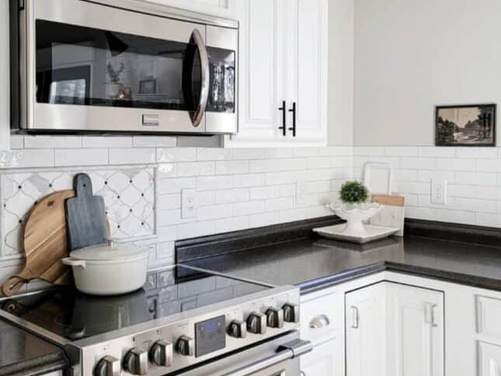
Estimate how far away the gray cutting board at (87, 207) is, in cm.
225.2
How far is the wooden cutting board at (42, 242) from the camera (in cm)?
214.5
